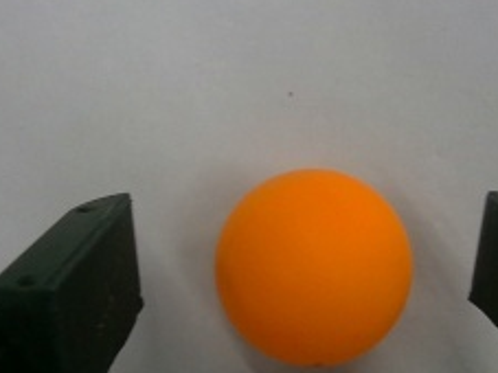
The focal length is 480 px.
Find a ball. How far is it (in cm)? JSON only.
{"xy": [314, 266], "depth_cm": 8.7}
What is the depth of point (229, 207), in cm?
11.9
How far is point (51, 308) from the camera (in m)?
0.063
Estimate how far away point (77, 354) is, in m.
0.070
